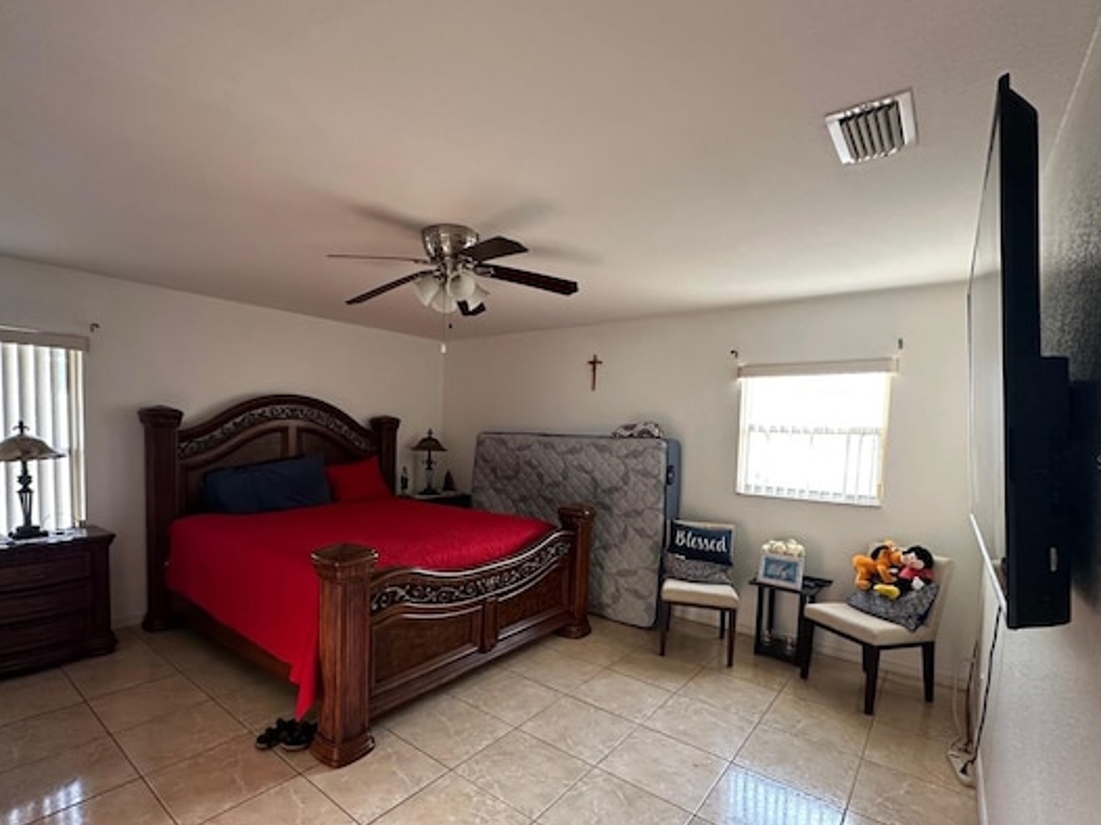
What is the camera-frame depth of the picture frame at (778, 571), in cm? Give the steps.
Edge pixels: (759, 569), (803, 575)
Physical size parallel to the image plane ≈ 28.5 cm
Apparent size = sqrt((803 - 759)^2 + (575 - 569)^2) = 44 px
Focal length ≈ 540 px
Depth = focal length * physical size / apparent size = 540 * 28.5 / 44 = 349.8 cm
